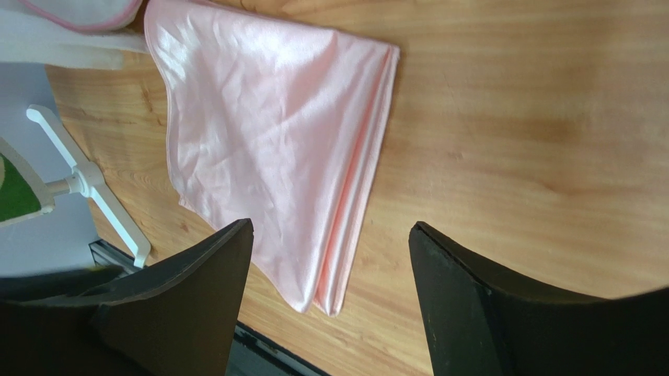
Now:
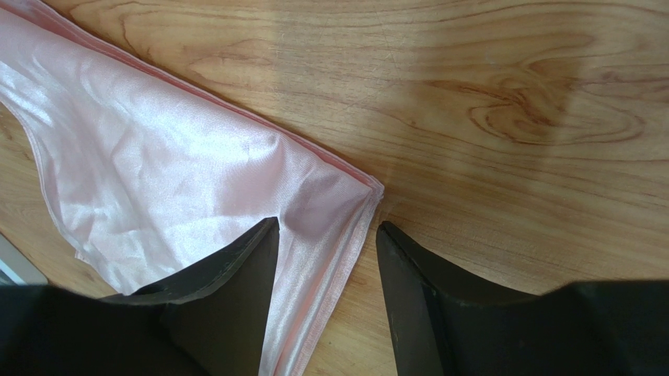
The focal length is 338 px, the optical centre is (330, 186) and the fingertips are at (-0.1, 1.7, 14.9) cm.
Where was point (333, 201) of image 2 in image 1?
[366, 71]
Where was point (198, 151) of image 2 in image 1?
[280, 64]
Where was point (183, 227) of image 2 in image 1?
[263, 136]
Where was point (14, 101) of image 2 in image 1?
[166, 63]
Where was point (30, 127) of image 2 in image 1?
[170, 85]
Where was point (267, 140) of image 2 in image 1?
[326, 34]
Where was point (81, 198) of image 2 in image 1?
[193, 137]
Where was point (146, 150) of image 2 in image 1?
[244, 78]
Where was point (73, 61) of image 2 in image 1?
[211, 12]
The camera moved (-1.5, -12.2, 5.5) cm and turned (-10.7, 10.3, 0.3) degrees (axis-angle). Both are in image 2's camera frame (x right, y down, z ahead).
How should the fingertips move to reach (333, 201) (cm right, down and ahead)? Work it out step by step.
Match in image 1: (366, 71)
Lens distortion: small
Without the rotation = (366, 71) rotated by (10.7, -10.3, -0.3) degrees = (305, -5)
Shift in y = -5 - 201 = -206 px
Pixels from centre = -5 - 186 = -191 px
Depth = (focal length * move down - pixels from centre * move ahead) / shift = (338 * (-12.2) - (-191) * 5.5) / (-206) = (-4123.6 - (-1050.5)) / (-206) = -3073.1 / (-206) = 14.9 cm
Right of the camera = (x - centre x) * depth / focal length = (333 - 330) * 14.9 / 338 = 0.1 cm
Down from the camera = (y - centre y) * depth / focal length = (201 - 186) * 14.9 / 338 = 0.7 cm
From the fingertips = (right, down, depth) - fingertips = (0.1, 0.7, 14.9) - (-0.1, 1.7, 14.9) = (0.2, -1.0, 0.0) cm
Between the fingers? maybe
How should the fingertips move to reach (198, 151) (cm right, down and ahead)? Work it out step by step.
Match in image 1: (280, 64)
Lens distortion: small
Without the rotation = (280, 64) rotated by (10.7, -10.3, -0.3) degrees = (206, -21)
Shift in y = -21 - 151 = -172 px
Pixels from centre = -21 - 186 = -207 px
Depth = (focal length * move down - pixels from centre * move ahead) / shift = (338 * (-12.2) - (-207) * 5.5) / (-172) = (-4123.6 - (-1138.5)) / (-172) = -2985.1 / (-172) = 17.4 cm
Right of the camera = (x - centre x) * depth / focal length = (198 - 330) * 17.4 / 338 = -6.8 cm
Down from the camera = (y - centre y) * depth / focal length = (151 - 186) * 17.4 / 338 = -1.8 cm
From the fingertips = (right, down, depth) - fingertips = (-6.8, -1.8, 17.4) - (-0.1, 1.7, 14.9) = (-6.7, -3.5, 2.5) cm
Between the fingers? no
